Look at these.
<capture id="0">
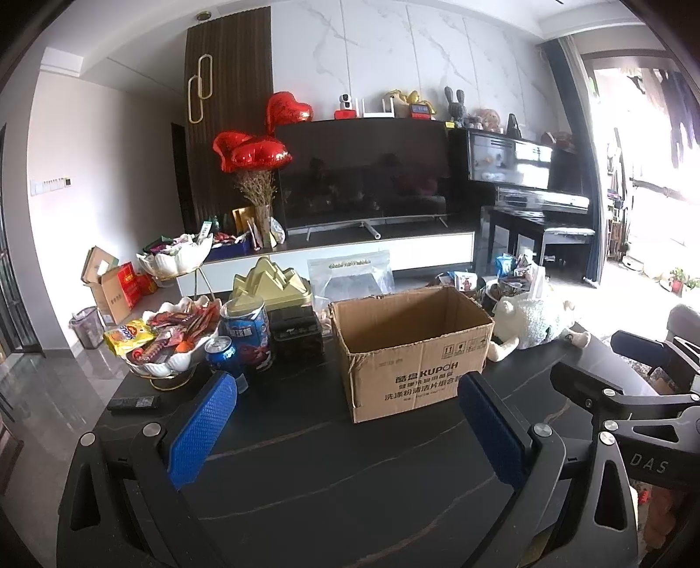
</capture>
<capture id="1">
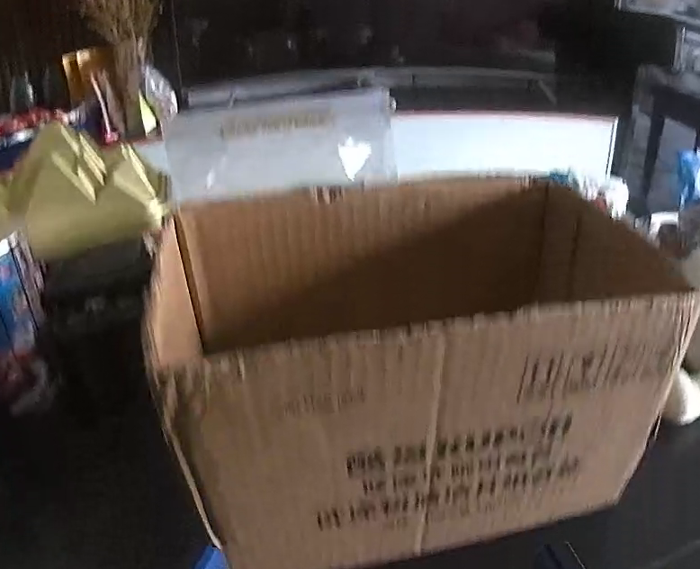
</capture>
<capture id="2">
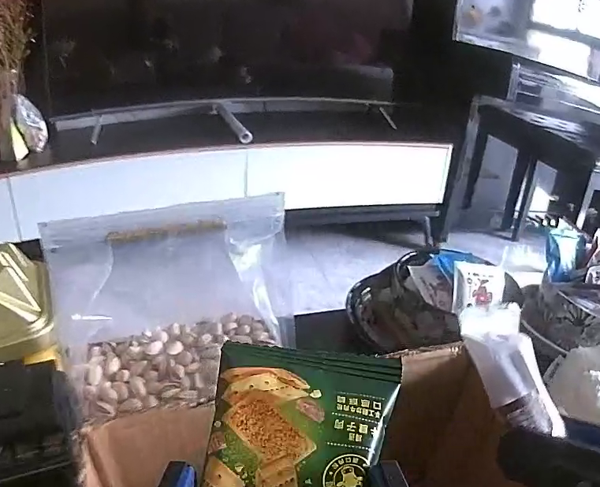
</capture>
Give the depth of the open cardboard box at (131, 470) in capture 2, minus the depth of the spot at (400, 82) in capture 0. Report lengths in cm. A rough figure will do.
-124 centimeters
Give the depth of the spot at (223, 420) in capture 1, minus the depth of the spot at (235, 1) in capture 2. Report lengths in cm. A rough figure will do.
-120 centimeters
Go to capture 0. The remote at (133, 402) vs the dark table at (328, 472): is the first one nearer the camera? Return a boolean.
false
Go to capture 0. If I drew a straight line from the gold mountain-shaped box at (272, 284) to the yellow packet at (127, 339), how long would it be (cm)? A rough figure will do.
37 centimeters
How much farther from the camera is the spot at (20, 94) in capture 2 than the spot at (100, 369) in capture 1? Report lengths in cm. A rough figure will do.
84 centimeters
